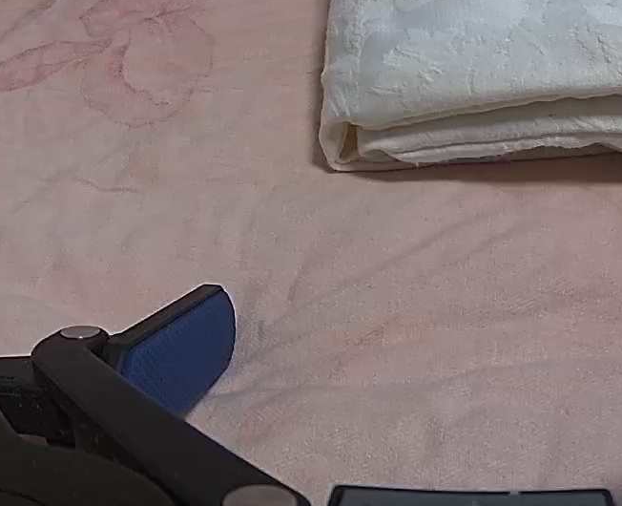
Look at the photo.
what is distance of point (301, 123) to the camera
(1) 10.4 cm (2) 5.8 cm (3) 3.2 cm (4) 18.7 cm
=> (4)
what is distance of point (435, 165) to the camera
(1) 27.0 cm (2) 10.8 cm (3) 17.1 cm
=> (3)
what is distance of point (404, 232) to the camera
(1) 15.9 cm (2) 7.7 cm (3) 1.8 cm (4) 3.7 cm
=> (1)
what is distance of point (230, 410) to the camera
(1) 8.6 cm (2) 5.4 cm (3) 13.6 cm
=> (3)
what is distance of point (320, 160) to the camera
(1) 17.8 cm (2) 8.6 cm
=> (1)
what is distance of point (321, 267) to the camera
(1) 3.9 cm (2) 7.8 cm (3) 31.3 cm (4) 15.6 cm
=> (4)
